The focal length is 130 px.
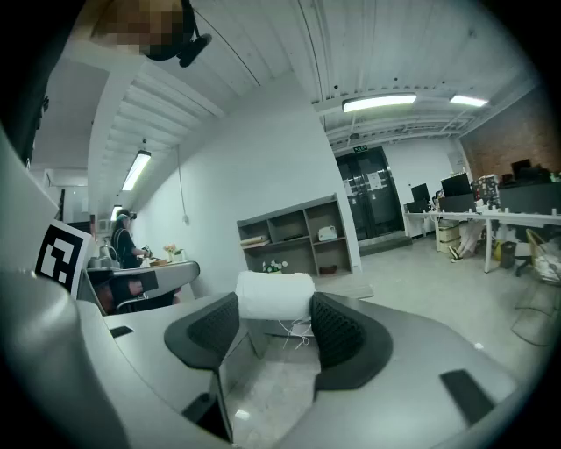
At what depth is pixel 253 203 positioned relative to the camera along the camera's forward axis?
1191 millimetres

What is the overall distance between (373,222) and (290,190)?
9.822 feet

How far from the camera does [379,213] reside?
2887 mm

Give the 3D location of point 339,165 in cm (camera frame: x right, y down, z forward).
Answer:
(158.5, -164.0, 316.0)

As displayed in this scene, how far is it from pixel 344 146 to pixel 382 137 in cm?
108.1

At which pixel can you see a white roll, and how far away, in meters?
(274, 294), 0.093 meters

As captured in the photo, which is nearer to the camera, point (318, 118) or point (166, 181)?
point (318, 118)

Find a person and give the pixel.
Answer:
[123, 242]

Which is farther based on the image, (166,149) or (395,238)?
(395,238)

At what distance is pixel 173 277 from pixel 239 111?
1.76m

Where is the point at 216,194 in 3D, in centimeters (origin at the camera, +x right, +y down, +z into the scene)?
(-69.8, -35.5, 134.0)

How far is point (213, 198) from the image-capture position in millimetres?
1362

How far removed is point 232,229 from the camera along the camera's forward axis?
129.3 centimetres

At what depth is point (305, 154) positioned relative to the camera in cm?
100.6

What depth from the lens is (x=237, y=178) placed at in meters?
1.24

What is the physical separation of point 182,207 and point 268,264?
1447 mm

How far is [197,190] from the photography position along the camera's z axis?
1.45m

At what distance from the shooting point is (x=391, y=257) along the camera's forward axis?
2.25 metres

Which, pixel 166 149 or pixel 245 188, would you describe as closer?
pixel 245 188
